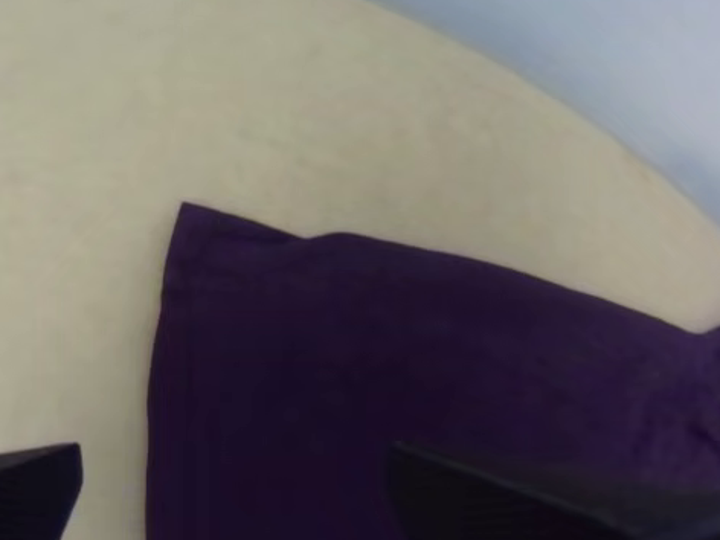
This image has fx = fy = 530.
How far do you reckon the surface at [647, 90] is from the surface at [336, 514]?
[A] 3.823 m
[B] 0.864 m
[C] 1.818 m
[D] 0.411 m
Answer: D
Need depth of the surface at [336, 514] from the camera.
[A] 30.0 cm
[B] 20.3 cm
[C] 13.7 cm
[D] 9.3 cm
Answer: B
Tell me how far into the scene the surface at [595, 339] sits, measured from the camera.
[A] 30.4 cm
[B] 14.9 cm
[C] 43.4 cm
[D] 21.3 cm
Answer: A
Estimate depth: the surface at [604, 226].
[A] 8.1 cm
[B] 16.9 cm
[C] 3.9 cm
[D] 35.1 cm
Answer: D
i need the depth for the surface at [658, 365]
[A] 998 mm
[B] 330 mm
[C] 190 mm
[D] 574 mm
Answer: B
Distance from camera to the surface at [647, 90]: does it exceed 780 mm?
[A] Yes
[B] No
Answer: B
